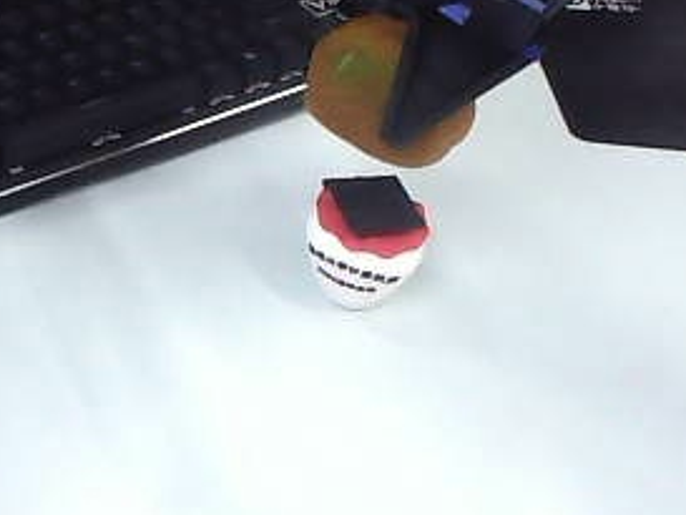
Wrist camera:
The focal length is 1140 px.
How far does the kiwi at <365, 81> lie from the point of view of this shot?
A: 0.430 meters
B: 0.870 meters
A
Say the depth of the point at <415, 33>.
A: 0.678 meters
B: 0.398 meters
B
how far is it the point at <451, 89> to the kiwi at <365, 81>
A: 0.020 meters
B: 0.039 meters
B
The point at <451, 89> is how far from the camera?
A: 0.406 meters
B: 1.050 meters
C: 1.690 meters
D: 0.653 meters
A
